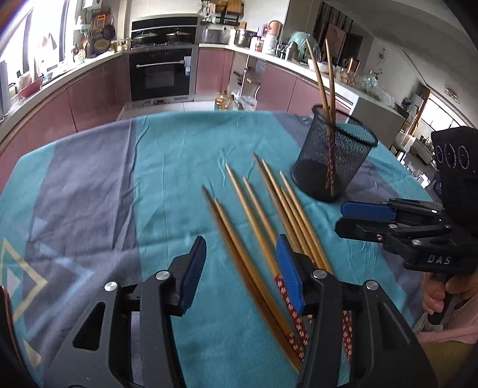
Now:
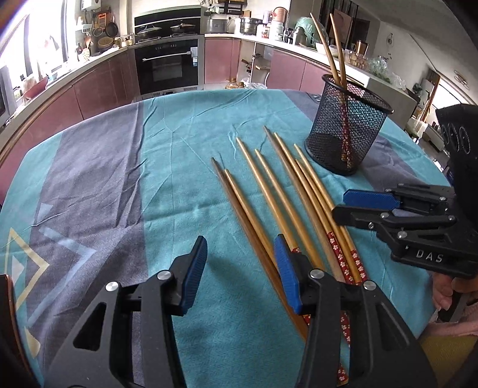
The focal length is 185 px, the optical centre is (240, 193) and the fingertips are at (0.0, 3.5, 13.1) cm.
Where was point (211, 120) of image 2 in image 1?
[202, 144]
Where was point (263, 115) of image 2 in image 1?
[252, 140]
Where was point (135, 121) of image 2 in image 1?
[128, 139]
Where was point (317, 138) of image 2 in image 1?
[303, 165]
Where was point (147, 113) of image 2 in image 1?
[140, 132]
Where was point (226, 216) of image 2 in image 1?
[216, 244]
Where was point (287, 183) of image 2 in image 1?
[272, 212]
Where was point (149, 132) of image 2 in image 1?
[141, 153]
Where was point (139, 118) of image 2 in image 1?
[132, 136]
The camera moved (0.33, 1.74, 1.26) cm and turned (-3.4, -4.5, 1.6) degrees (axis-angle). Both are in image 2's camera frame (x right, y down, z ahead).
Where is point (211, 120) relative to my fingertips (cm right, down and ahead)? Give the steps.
In image 1: (202, 144)
Lens distortion: too large to triangulate
Depth by eye ≈ 24.0 cm
Right of the camera ≈ -4.0 cm
Down from the camera ≈ -10.1 cm
From the fingertips = (right, down, depth) - fingertips = (-4.0, -10.1, 24.0) - (0.0, 3.5, 13.1) = (-4.0, -13.6, 10.9) cm
Between the fingers? no
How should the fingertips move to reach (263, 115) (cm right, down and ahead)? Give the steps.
In image 1: (252, 140)
Lens distortion: too large to triangulate
Depth by eye ≈ 26.0 cm
Right of the camera ≈ 3.4 cm
Down from the camera ≈ -11.8 cm
From the fingertips = (right, down, depth) - fingertips = (3.4, -11.8, 26.0) - (0.0, 3.5, 13.1) = (3.4, -15.3, 12.9) cm
Between the fingers? no
